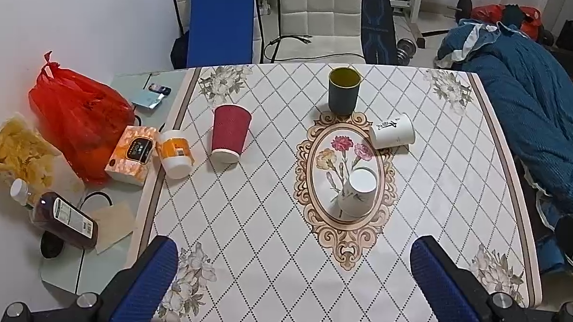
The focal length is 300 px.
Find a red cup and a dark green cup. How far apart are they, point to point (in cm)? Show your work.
Red cup: pixel (230, 117), depth ≈ 64.9 cm
Dark green cup: pixel (344, 80), depth ≈ 68.3 cm
Offset in the image plane ≈ 28.0 cm
Depth offset = 68.3 - 64.9 = 3.4 cm
Distance = sqrt(offset in the image plane^2 + depth offset^2) = sqrt(28.0^2 + 3.4^2) = 28.2 cm
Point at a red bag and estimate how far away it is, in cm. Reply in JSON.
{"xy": [80, 113], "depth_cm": 58.2}
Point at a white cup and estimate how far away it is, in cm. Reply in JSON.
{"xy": [390, 132], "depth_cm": 62.7}
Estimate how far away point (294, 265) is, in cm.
53.6
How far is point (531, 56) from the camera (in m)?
1.339
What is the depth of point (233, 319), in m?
0.480
